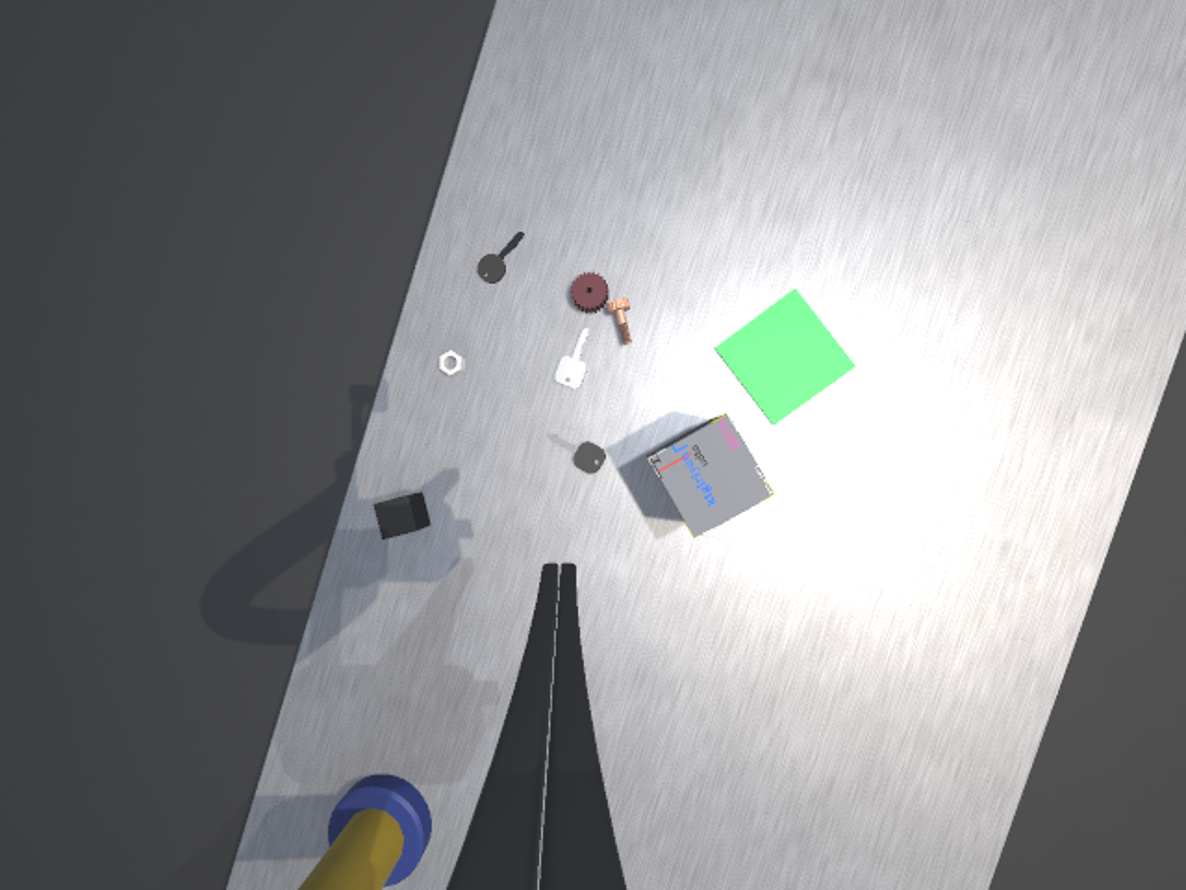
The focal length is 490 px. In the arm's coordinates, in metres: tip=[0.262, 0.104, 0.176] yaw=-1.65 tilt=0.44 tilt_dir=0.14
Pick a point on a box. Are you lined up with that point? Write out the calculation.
Box: at (710, 475)
Where the gripper would land: (606, 494)
Gap right in the image ≈ 0.081 m
Gap up in the image ≈ 0.021 m
Image right, in the arm's axes = (cos(yaw), sin(yaw)) = (cos(-1.65), sin(-1.65)) = (-0.079, -0.997)
Image up, in the arm's axes = (-sin(yaw), cos(yaw)) = (0.997, -0.079)
Move = gap right × image right + gap up × image up = 0.081 × (-0.079, -0.997) + 0.021 × (0.997, -0.079) = (0.015, -0.082) m
New position = tip + move = (0.262, 0.104) + (0.015, -0.082) = (0.277, 0.022) m
Distance to move = √(0.015² + (-0.082)²) = 0.083 m
Lined up (within 0.02 m)? 0.083 ≥ 0.02, so no
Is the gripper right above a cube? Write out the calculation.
Cube: at (403, 516)
Where the gripper would land: (606, 494)
Gap right in the image ≈ -0.172 m
Gap up in the image ≈ -0.015 m
Image right, in the arm's axes = (cos(yaw), sin(yaw)) = (cos(-1.65), sin(-1.65)) = (-0.079, -0.997)
Image up, in the arm's axes = (-sin(yaw), cos(yaw)) = (0.997, -0.079)
Move = gap right × image right + gap up × image up = -0.172 × (-0.079, -0.997) + (-0.015) × (0.997, -0.079) = (-0.001, 0.173) m
New position = tip + move = (0.262, 0.104) + (-0.001, 0.173) = (0.261, 0.277) m
Distance to move = √((-0.001)² + 0.173²) = 0.173 m
Lined up (within 0.02 m)? 0.173 ≥ 0.02, so no
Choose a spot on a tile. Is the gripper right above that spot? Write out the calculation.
Tile: at (784, 356)
Where the gripper would land: (606, 494)
Gap right in the image ≈ 0.154 m
Gap up in the image ≈ 0.118 m
Image right, in the arm's axes = (cos(yaw), sin(yaw)) = (cos(-1.65), sin(-1.65)) = (-0.079, -0.997)
Image up, in the arm's axes = (-sin(yaw), cos(yaw)) = (0.997, -0.079)
Move = gap right × image right + gap up × image up = 0.154 × (-0.079, -0.997) + 0.118 × (0.997, -0.079) = (0.105, -0.163) m
New position = tip + move = (0.262, 0.104) + (0.105, -0.163) = (0.367, -0.059) m
Distance to move = √(0.105² + (-0.163)²) = 0.194 m
Lined up (within 0.02 m)? 0.194 ≥ 0.02, so no
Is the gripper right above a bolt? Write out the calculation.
Bolt: at (619, 310)
Where the gripper would land: (606, 494)
Gap right in the image ≈ 0.014 m
Gap up in the image ≈ 0.160 m
Image right, in the arm's axes = (cos(yaw), sin(yaw)) = (cos(-1.65), sin(-1.65)) = (-0.079, -0.997)
Image up, in the arm's axes = (-sin(yaw), cos(yaw)) = (0.997, -0.079)
Move = gap right × image right + gap up × image up = 0.014 × (-0.079, -0.997) + 0.160 × (0.997, -0.079) = (0.158, -0.027) m
New position = tip + move = (0.262, 0.104) + (0.158, -0.027) = (0.420, 0.077) m
Distance to move = √(0.158² + (-0.027)²) = 0.160 m
Lined up (within 0.02 m)? 0.160 ≥ 0.02, so no
